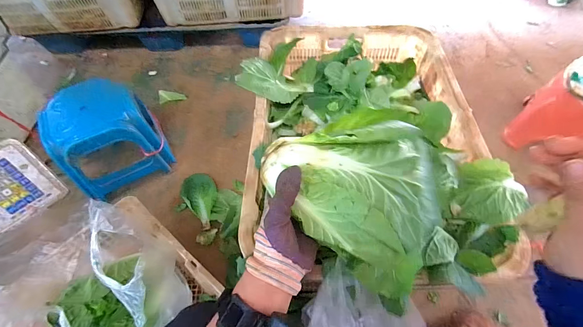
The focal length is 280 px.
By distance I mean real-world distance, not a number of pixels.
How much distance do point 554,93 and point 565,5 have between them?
102.1cm

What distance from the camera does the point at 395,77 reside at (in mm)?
773

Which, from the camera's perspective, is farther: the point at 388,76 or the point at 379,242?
the point at 388,76

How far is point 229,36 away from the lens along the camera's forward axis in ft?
4.36

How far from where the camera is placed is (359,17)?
1468 mm

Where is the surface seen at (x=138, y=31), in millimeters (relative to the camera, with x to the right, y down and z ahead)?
(-670, -582, 1247)

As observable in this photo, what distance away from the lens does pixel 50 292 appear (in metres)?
0.55

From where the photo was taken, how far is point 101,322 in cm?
54.1

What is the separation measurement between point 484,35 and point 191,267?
5.059ft

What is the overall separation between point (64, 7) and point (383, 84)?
1235 mm

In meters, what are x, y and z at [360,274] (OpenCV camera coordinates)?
(0.082, 0.133, 0.339)

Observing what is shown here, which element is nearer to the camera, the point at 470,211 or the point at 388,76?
the point at 470,211

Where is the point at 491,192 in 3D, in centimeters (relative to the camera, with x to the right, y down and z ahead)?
(35.3, 5.2, 50.1)

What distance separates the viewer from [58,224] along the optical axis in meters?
0.58

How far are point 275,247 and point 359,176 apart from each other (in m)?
0.12

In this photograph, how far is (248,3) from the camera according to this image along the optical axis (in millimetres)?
1133

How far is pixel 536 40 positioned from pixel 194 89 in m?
1.55

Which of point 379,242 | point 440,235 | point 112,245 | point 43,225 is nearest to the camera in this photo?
point 379,242

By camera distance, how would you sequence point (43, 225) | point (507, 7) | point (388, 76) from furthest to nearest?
point (507, 7) → point (388, 76) → point (43, 225)

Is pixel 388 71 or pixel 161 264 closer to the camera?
pixel 161 264

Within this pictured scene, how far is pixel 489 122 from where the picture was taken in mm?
1082

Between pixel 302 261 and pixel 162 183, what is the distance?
784 mm

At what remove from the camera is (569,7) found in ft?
4.74
